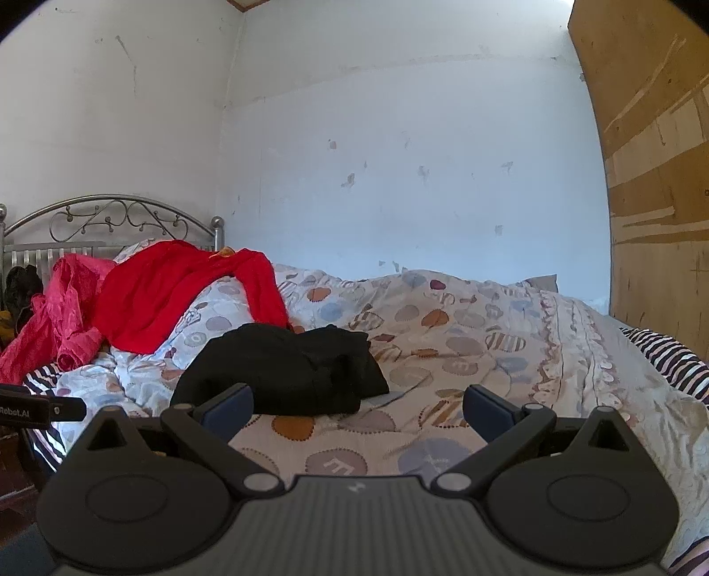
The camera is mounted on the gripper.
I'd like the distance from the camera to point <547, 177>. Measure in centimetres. 135.8
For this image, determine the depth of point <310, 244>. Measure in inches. 73.1
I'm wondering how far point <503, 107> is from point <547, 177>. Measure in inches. 17.3
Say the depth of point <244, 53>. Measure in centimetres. 186.3
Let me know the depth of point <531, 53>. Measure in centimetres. 123.7
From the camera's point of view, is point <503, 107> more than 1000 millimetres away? Yes
